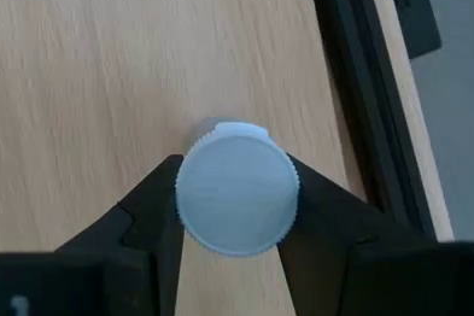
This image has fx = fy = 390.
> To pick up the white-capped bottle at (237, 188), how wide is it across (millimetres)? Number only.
27
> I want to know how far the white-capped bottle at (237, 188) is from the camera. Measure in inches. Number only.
3.3
